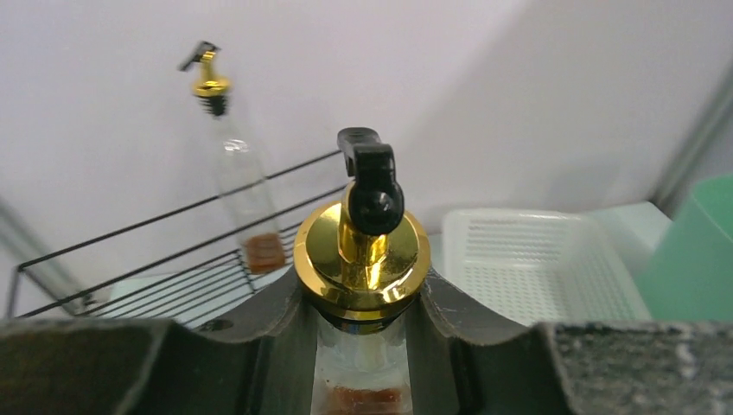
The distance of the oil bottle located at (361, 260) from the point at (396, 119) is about 50 cm.
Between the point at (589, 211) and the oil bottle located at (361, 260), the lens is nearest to the oil bottle located at (361, 260).
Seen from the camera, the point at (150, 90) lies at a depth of 47 cm.
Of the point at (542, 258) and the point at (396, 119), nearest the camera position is the point at (396, 119).
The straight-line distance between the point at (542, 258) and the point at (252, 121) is 54 cm.
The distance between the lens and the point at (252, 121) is 53 cm.
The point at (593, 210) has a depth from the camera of 81 cm.
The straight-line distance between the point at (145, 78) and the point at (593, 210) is 86 cm.
